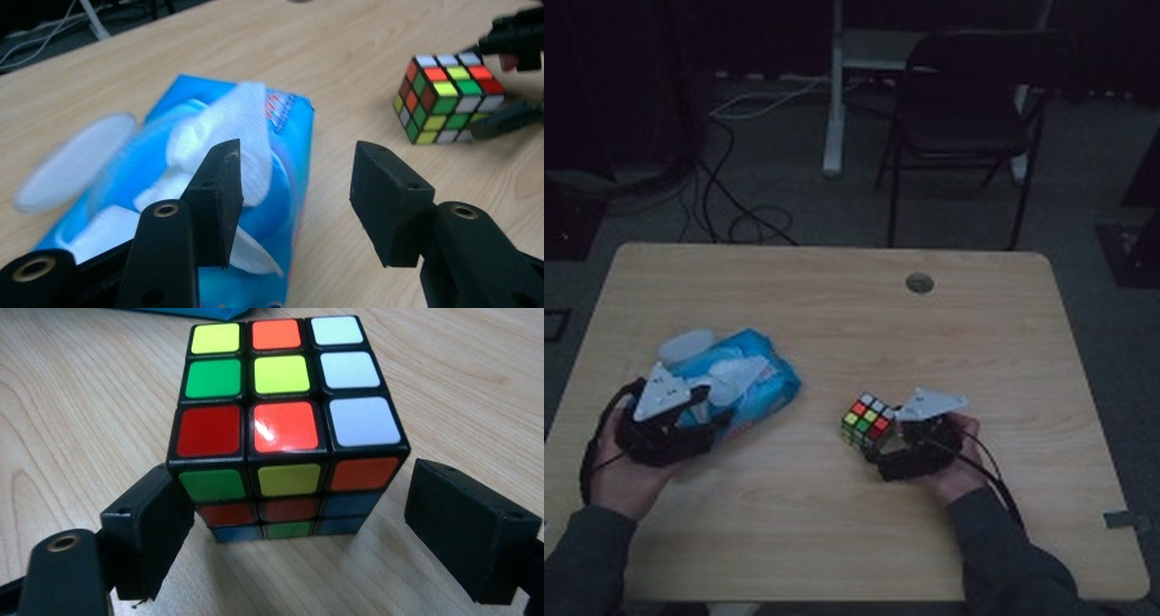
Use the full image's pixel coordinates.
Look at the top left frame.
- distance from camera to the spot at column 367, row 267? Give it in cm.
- Roughly 18.8 centimetres.
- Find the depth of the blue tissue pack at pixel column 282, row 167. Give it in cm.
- Roughly 16.9 centimetres.
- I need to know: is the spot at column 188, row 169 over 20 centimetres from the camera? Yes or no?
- No.
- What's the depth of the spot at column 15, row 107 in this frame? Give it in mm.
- Roughly 307 millimetres.
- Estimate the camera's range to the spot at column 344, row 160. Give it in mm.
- Roughly 243 millimetres.
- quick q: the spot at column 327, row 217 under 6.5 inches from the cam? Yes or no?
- No.
